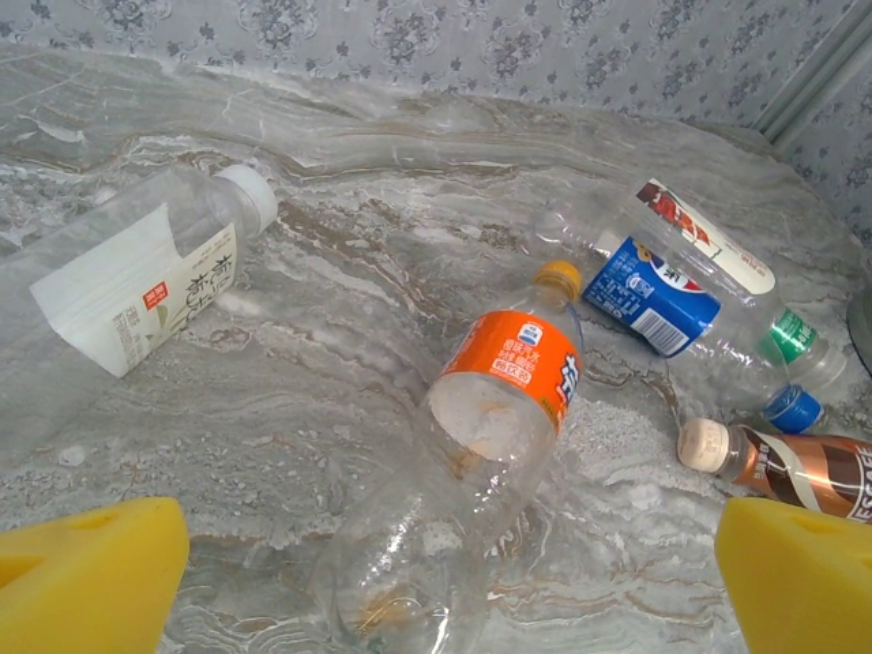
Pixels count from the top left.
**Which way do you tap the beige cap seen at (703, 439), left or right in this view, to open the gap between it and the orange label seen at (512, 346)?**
right

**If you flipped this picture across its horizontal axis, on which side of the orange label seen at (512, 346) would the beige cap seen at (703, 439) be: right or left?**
right

